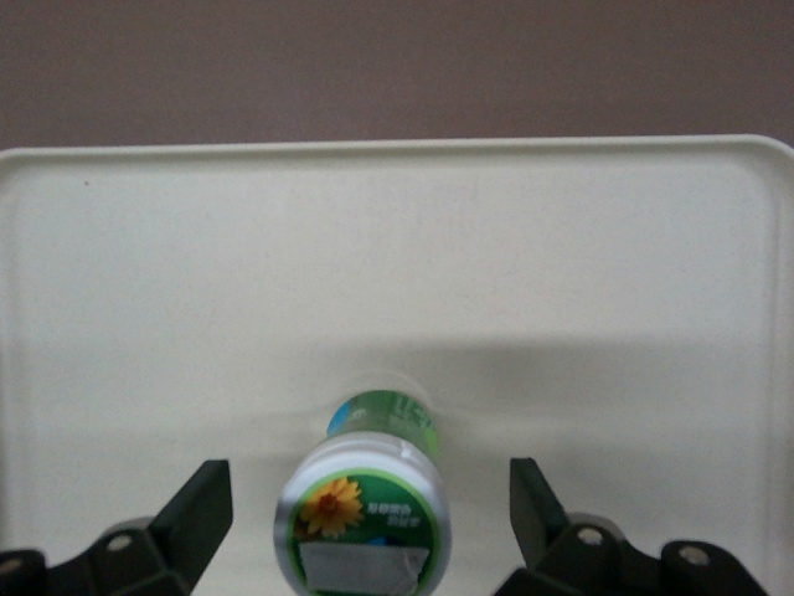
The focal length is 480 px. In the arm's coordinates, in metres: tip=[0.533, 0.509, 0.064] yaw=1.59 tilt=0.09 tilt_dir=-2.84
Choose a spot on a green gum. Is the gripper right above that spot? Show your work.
Green gum: pixel (366, 509)
Going straight down, the gripper lands at: (372, 462)
Gap right in the image: about -0.001 m
Gap up in the image: about -0.009 m
Image right, in the arm's axes = (cos(yaw), sin(yaw)) = (cos(1.59), sin(1.59)) = (-0.019, 1.000)
Image up, in the arm's axes = (-sin(yaw), cos(yaw)) = (-1.000, -0.019)
Move = gap right * image right + gap up * image up = -0.001 * (-0.019, 1.000) + (-0.009) * (-1.000, -0.019) = (0.009, -0.001) m
New position = tip + move = (0.533, 0.509) + (0.009, -0.001) = (0.542, 0.508) m
Length of the move = sqrt(0.009^2 + (-0.001)^2) = 0.009 m
Lined up (within 0.02 m)? 0.009 < 0.02, so yes
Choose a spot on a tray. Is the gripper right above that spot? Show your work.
Tray: pixel (397, 248)
Going straight down, the gripper lands at: (372, 462)
Gap right in the image: about 0.006 m
Gap up in the image: about 0.073 m
Image right, in the arm's axes = (cos(yaw), sin(yaw)) = (cos(1.59), sin(1.59)) = (-0.019, 1.000)
Image up, in the arm's axes = (-sin(yaw), cos(yaw)) = (-1.000, -0.019)
Move = gap right * image right + gap up * image up = 0.006 * (-0.019, 1.000) + 0.073 * (-1.000, -0.019) = (-0.073, 0.005) m
New position = tip + move = (0.533, 0.509) + (-0.073, 0.005) = (0.460, 0.514) m
Length of the move = sqrt((-0.073)^2 + 0.005^2) = 0.073 m
Lined up (within 0.02 m)? 0.073 >= 0.02, so no
